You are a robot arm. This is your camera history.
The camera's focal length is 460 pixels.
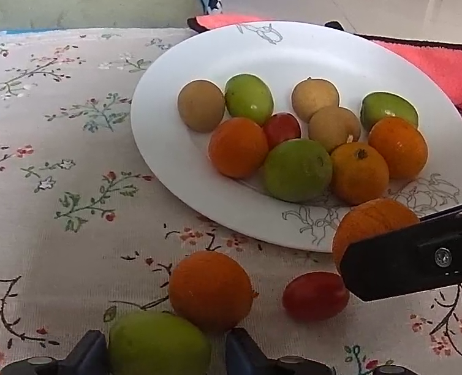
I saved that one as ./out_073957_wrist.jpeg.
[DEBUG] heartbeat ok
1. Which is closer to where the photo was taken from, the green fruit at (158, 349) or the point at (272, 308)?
the green fruit at (158, 349)
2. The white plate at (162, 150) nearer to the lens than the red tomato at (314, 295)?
no
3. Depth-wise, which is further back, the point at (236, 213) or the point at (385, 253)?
the point at (236, 213)
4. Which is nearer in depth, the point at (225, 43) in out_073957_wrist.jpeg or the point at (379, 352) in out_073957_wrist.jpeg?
the point at (379, 352) in out_073957_wrist.jpeg
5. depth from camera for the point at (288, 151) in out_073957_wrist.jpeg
216 mm
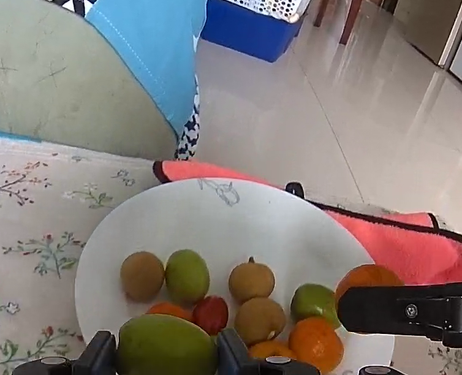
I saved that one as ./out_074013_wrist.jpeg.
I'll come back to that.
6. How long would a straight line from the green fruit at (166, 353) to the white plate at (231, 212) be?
215 mm
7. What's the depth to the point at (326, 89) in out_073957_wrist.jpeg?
261 mm
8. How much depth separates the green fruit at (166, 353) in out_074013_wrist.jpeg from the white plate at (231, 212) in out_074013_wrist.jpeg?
212 mm
